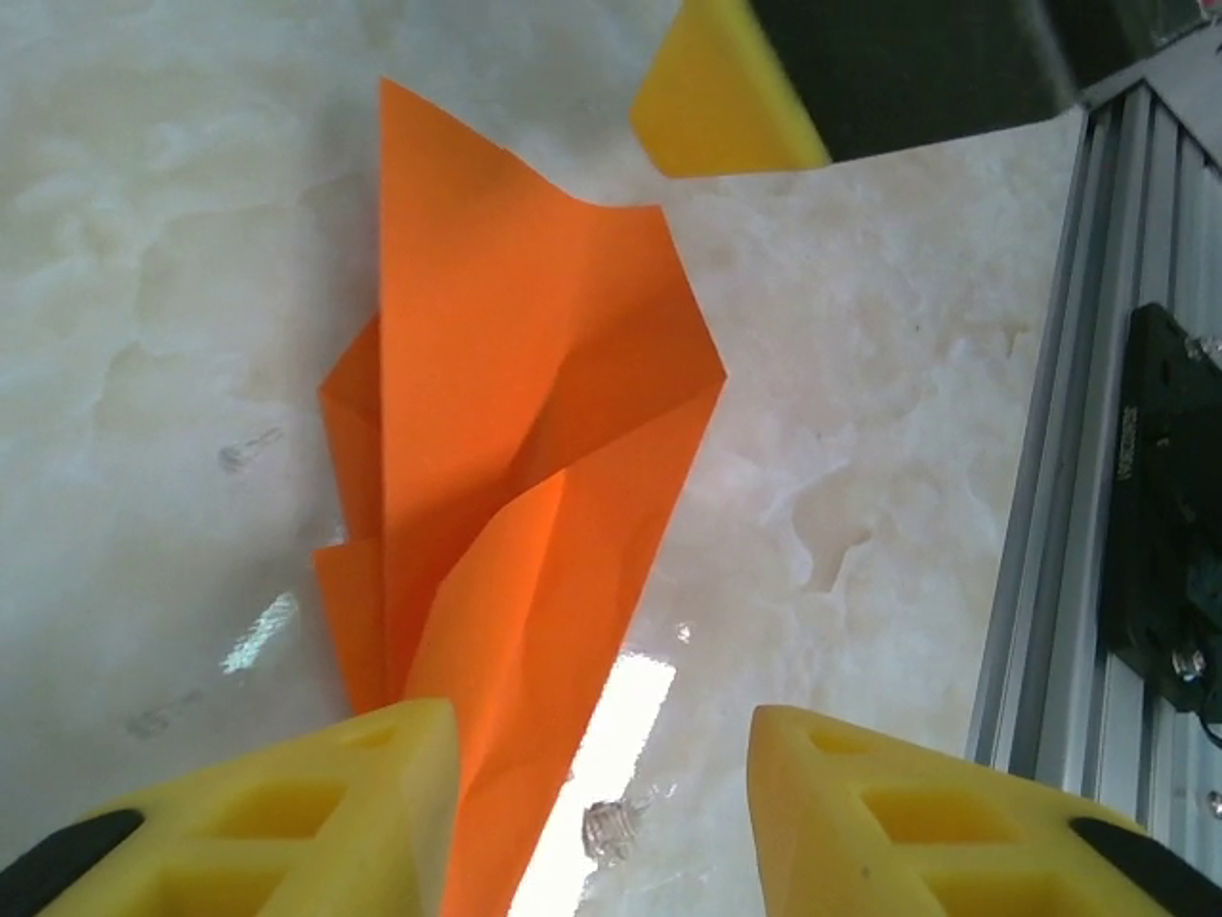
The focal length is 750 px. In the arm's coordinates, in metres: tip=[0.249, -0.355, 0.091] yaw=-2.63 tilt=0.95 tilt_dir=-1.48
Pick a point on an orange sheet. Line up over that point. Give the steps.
Orange sheet: pixel (520, 409)
Spot straight below the gripper: (418, 747)
Offset right in the picture ~ 0.016 m
Offset up in the picture ~ 0.079 m
Picture right, in the arm's axes = (cos(yaw), sin(yaw)) = (cos(-2.63), sin(-2.63)) = (-0.872, -0.490)
Picture up, in the arm's axes = (-sin(yaw), cos(yaw)) = (0.490, -0.872)
Move = offset right * picture right + offset up * picture up = 0.016 * (-0.872, -0.490) + 0.079 * (0.490, -0.872) = (0.025, -0.077) m
New position = tip + move = (0.249, -0.355) + (0.025, -0.077) = (0.274, -0.432) m
Distance to move = sqrt(0.025**2 + (-0.077)**2) = 0.081 m
Lined up to begin with (within 0.02 m)? 0.081 >= 0.02, so no
